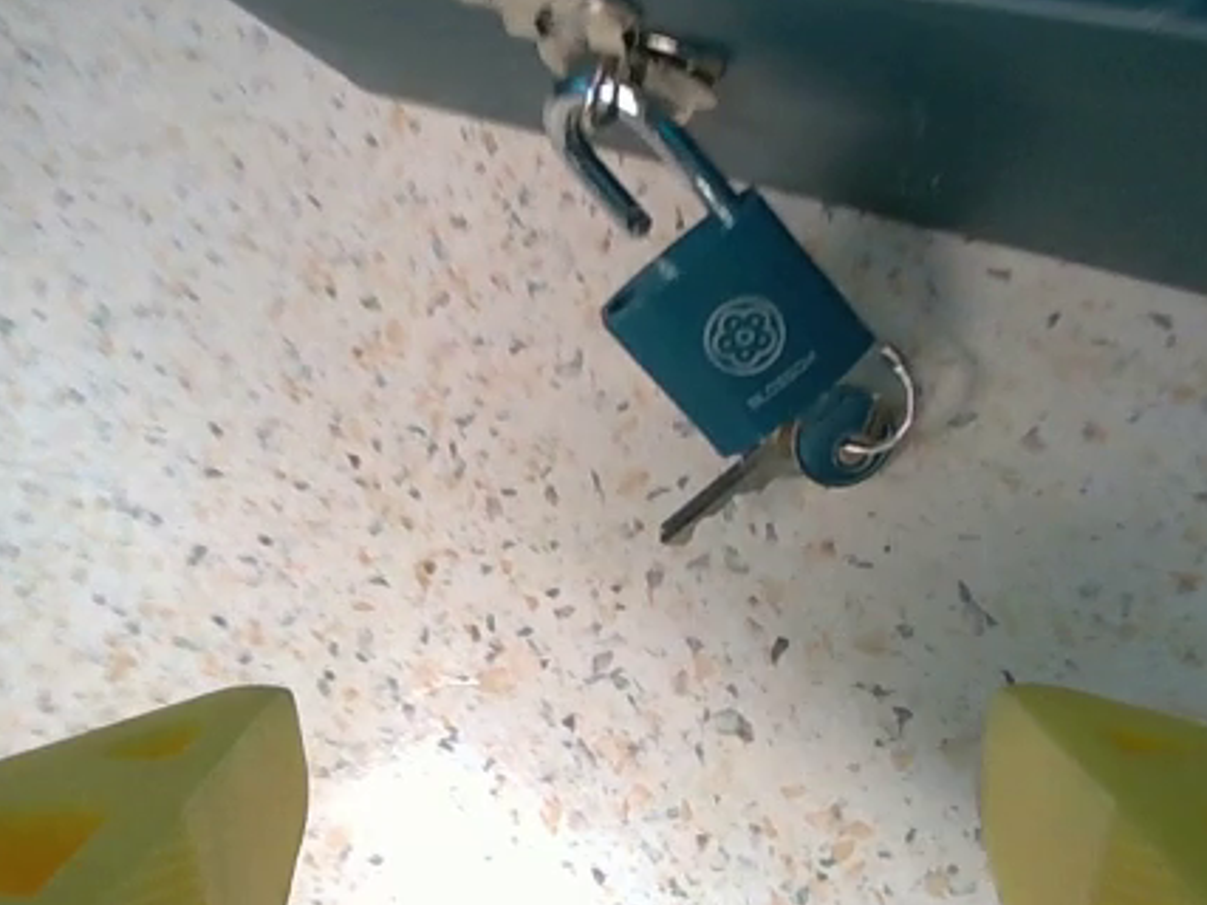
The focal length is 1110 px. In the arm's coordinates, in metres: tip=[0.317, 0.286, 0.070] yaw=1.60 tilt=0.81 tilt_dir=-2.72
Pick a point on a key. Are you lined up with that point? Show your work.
Key: at (840, 442)
Spot straight below the gripper: (807, 706)
Gap right in the image ≈ 0.008 m
Gap up in the image ≈ 0.033 m
Image right, in the arm's axes = (cos(yaw), sin(yaw)) = (cos(1.60), sin(1.60)) = (-0.029, 1.000)
Image up, in the arm's axes = (-sin(yaw), cos(yaw)) = (-1.000, -0.029)
Move = gap right × image right + gap up × image up = 0.008 × (-0.029, 1.000) + 0.033 × (-1.000, -0.029) = (-0.033, 0.007) m
Goal = tip + move = (0.317, 0.286) + (-0.033, 0.007) = (0.284, 0.293) m
Length of the move = √((-0.033)² + 0.007²) = 0.034 m
Lined up (within 0.02 m)? 0.034 ≥ 0.02, so no
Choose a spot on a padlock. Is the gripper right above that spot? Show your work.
Padlock: at (739, 335)
Spot straight below the gripper: (807, 706)
Gap right in the image ≈ 0.000 m
Gap up in the image ≈ 0.044 m
Image right, in the arm's axes = (cos(yaw), sin(yaw)) = (cos(1.60), sin(1.60)) = (-0.029, 1.000)
Image up, in the arm's axes = (-sin(yaw), cos(yaw)) = (-1.000, -0.029)
Move = gap right × image right + gap up × image up = 0.000 × (-0.029, 1.000) + 0.044 × (-1.000, -0.029) = (-0.044, -0.001) m
Goal = tip + move = (0.317, 0.286) + (-0.044, -0.001) = (0.273, 0.285) m
Length of the move = √((-0.044)² + (-0.001)²) = 0.044 m
Lined up (within 0.02 m)? 0.044 ≥ 0.02, so no
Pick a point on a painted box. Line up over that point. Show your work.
Painted box: at (987, 123)
Spot straight below the gripper: (807, 706)
Gap right in the image ≈ 0.033 m
Gap up in the image ≈ 0.055 m
Image right, in the arm's axes = (cos(yaw), sin(yaw)) = (cos(1.60), sin(1.60)) = (-0.029, 1.000)
Image up, in the arm's axes = (-sin(yaw), cos(yaw)) = (-1.000, -0.029)
Move = gap right × image right + gap up × image up = 0.033 × (-0.029, 1.000) + 0.055 × (-1.000, -0.029) = (-0.056, 0.031) m
Goal = tip + move = (0.317, 0.286) + (-0.056, 0.031) = (0.261, 0.317) m
Length of the move = √((-0.056)² + 0.031²) = 0.064 m
Lined up before moving (within 0.02 m)? 0.064 ≥ 0.02, so no
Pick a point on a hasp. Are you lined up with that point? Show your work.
Hasp: at (563, 9)
Spot straight below the gripper: (807, 706)
Gap right in the image ≈ -0.005 m
Gap up in the image ≈ 0.067 m
Image right, in the arm's axes = (cos(yaw), sin(yaw)) = (cos(1.60), sin(1.60)) = (-0.029, 1.000)
Image up, in the arm's axes = (-sin(yaw), cos(yaw)) = (-1.000, -0.029)
Move = gap right × image right + gap up × image up = -0.005 × (-0.029, 1.000) + 0.067 × (-1.000, -0.029) = (-0.067, -0.007) m
Goal = tip + move = (0.317, 0.286) + (-0.067, -0.007) = (0.250, 0.279) m
Length of the move = √((-0.067)² + (-0.007)²) = 0.067 m
Lined up (within 0.02 m)? 0.067 ≥ 0.02, so no
